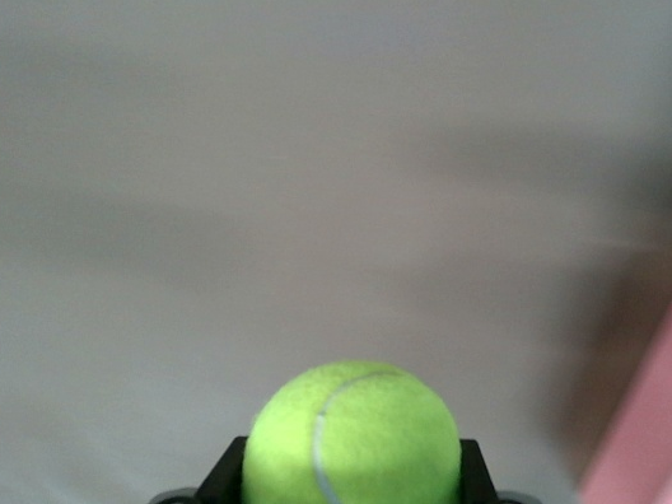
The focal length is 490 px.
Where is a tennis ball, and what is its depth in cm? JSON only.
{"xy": [353, 455], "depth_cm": 12.3}
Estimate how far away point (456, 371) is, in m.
0.389
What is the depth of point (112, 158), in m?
0.322
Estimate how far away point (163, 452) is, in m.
0.450
